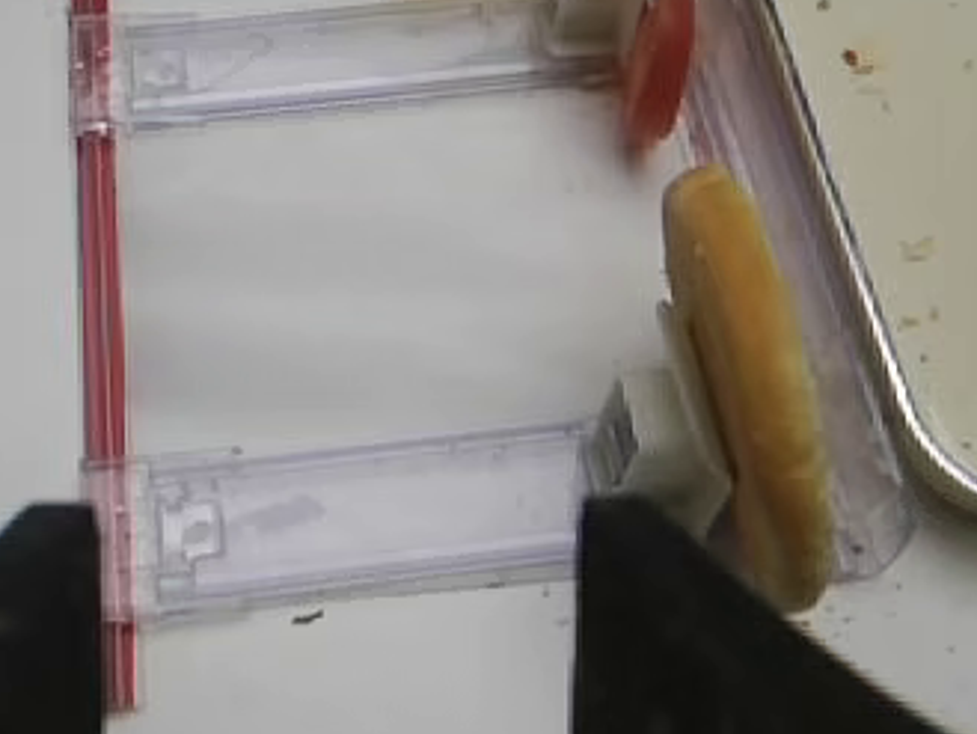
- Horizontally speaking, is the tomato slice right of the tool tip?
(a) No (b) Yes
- b
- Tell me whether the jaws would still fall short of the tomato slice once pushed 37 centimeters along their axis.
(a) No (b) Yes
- a
